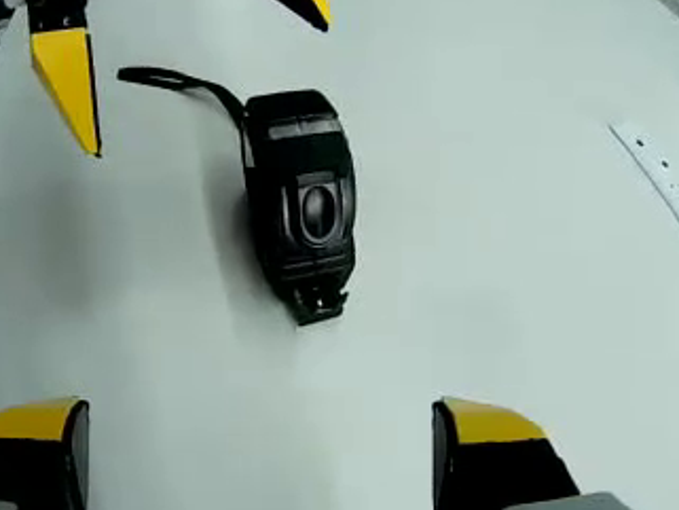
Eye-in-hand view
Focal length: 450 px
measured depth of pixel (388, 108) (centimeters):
32.4
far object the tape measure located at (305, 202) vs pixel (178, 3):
pixel (178, 3)
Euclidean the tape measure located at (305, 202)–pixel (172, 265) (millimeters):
92
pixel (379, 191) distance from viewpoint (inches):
11.0
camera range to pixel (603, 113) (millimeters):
369
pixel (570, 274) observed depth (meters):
0.264
